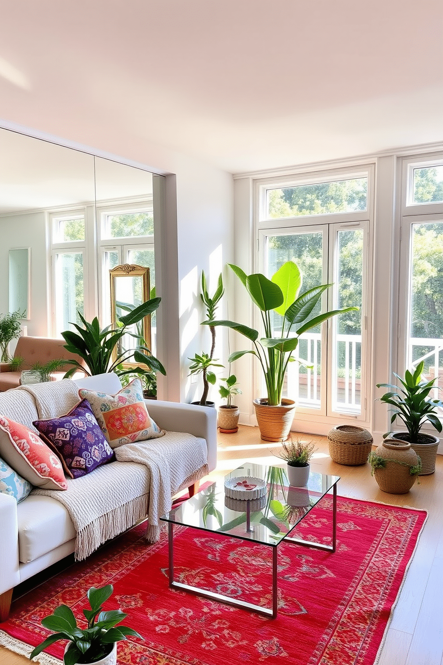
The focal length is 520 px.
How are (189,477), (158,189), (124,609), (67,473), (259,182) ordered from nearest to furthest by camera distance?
(124,609), (67,473), (189,477), (158,189), (259,182)

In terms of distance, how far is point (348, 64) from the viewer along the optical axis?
2807mm

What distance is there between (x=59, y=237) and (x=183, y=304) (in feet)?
4.38

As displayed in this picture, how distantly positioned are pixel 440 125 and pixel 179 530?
3.39 meters

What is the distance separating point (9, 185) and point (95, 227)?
2.44 feet

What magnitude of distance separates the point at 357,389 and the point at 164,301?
1976 mm

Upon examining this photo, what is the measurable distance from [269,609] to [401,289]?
10.4 feet

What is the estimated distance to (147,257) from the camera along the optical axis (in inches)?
170

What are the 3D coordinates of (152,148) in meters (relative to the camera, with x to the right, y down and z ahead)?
(-0.56, -1.47, 4.18)

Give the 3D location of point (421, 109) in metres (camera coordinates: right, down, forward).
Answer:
(1.35, -1.50, 3.53)

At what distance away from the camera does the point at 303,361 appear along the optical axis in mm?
5004

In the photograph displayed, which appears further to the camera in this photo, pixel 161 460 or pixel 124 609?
pixel 161 460

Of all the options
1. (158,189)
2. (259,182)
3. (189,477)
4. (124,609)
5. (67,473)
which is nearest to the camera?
(124,609)

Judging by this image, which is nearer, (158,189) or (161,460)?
(161,460)

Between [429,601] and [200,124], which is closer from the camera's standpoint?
[429,601]

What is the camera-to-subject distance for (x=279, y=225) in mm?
5215

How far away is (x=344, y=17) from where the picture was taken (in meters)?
2.35

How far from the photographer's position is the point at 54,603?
2.34m

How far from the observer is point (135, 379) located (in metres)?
3.58

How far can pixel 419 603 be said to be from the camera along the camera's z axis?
234 cm

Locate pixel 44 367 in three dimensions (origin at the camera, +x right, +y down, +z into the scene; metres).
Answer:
(-1.21, 0.24, 3.59)

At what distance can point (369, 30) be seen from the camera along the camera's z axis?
8.06 feet

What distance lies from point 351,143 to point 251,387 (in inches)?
100
